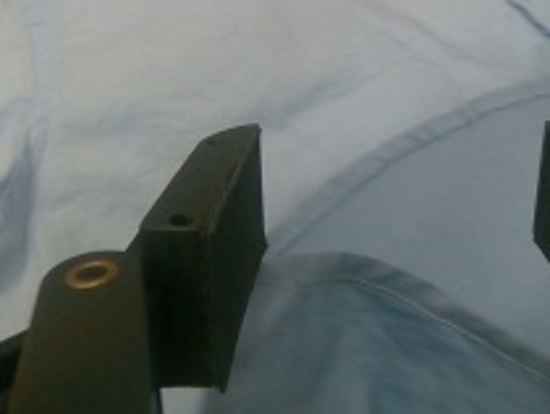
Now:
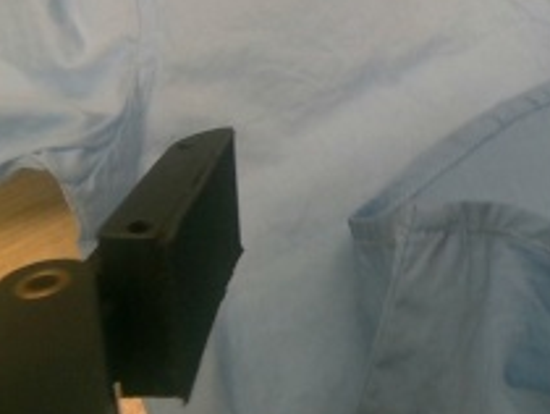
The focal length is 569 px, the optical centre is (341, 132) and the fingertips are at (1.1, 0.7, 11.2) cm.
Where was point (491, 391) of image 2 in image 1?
out of view
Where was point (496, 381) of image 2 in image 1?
out of view
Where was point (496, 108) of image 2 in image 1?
[379, 148]
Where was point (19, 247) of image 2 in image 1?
out of view
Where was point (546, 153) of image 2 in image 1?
[424, 189]
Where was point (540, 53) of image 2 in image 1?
[423, 92]
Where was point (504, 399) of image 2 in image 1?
out of view
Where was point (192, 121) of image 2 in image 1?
[81, 179]
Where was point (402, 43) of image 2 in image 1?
[288, 89]
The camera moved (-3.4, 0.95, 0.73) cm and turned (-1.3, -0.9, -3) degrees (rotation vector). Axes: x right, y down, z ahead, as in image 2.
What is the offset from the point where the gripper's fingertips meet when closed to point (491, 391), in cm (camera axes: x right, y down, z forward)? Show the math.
Same point in image 1: out of view, so can't triangulate
Depth by eye ≈ 11.9 cm
Right of the camera = (x - centre x) × depth / focal length = (491 - 341) × 11.9 / 569 = 3.1 cm
Down from the camera = (y - centre y) × depth / focal length = (391 - 132) × 11.9 / 569 = 5.4 cm
Offset = (right, down, depth) - fingertips = (3.1, 5.4, 11.9) - (1.1, 0.7, 11.2) = (2.0, 4.7, 0.7) cm
Between the fingers? no
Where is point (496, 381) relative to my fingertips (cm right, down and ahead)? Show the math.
Same point in image 1: out of view, so can't triangulate
Depth by eye ≈ 12.1 cm
Right of the camera = (x - centre x) × depth / focal length = (496 - 341) × 12.1 / 569 = 3.3 cm
Down from the camera = (y - centre y) × depth / focal length = (381 - 132) × 12.1 / 569 = 5.3 cm
Offset = (right, down, depth) - fingertips = (3.3, 5.3, 12.1) - (1.1, 0.7, 11.2) = (2.2, 4.6, 0.9) cm
Between the fingers? no
